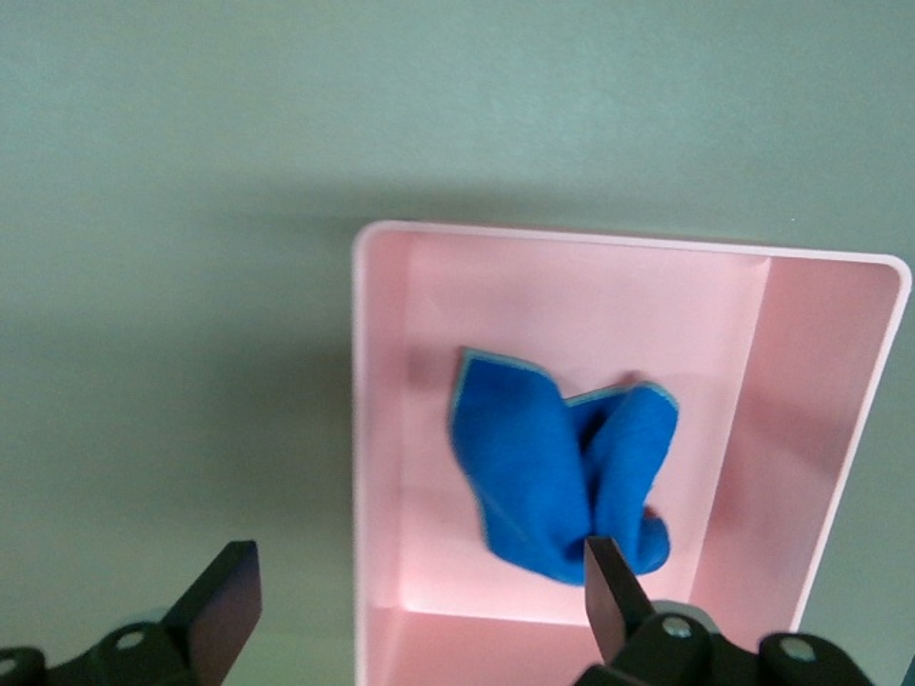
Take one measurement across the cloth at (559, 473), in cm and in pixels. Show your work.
Physical span ≈ 12.3 cm
Edge pixels: (455, 453), (647, 490)
Apparent span = √((647 - 455)² + (490 - 453)²) = 196 px
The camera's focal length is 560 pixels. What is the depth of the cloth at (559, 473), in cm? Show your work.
Depth = focal length · physical span / apparent span = 560 · 12.3 / 196 = 35.1 cm
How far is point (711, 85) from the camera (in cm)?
30.8
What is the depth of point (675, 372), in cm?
36.8
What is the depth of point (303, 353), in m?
0.372
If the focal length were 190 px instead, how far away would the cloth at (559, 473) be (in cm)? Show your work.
Depth = focal length · physical span / apparent span = 190 · 12.3 / 196 = 11.9 cm
